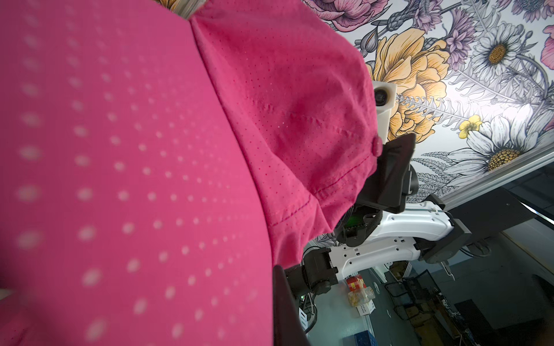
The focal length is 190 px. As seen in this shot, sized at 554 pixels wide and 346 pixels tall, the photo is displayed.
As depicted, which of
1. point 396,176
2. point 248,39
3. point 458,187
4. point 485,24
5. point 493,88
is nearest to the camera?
point 248,39

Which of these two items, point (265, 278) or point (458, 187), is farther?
point (458, 187)

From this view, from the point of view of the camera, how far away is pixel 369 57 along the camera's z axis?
1.949 feet

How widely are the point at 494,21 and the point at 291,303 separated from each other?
85.0cm

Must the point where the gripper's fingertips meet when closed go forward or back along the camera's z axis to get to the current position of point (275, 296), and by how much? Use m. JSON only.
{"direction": "back", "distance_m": 0.023}

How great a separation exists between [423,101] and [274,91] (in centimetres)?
70.8

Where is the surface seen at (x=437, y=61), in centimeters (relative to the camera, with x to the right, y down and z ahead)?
(48.9, -29.1, 56.9)

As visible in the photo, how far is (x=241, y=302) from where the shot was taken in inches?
2.42

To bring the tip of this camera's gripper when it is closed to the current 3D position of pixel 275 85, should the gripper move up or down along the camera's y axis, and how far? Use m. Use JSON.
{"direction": "up", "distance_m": 0.095}

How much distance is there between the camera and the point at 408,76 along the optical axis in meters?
0.594

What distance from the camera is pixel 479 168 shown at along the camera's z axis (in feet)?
2.148

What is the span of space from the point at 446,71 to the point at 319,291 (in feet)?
2.260

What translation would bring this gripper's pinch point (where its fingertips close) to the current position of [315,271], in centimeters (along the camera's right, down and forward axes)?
(11.1, 19.3, 38.9)

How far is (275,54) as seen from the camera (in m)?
0.111

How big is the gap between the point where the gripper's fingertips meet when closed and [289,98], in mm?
93

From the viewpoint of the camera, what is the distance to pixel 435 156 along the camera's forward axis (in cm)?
66.3

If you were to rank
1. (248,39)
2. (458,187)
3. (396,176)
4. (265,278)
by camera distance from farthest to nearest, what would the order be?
(458,187), (396,176), (248,39), (265,278)

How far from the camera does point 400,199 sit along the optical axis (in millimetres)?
207

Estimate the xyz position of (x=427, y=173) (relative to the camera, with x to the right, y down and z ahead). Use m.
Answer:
(0.556, 0.020, 0.688)

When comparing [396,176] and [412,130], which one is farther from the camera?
[412,130]

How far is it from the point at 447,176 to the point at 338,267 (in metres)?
0.536

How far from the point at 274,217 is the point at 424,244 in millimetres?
484

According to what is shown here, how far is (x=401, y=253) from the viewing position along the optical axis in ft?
1.498

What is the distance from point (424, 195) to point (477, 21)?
0.506m

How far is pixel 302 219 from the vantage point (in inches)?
4.64

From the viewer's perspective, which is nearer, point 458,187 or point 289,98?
point 289,98

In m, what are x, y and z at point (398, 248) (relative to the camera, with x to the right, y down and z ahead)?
(0.303, 0.180, 0.459)
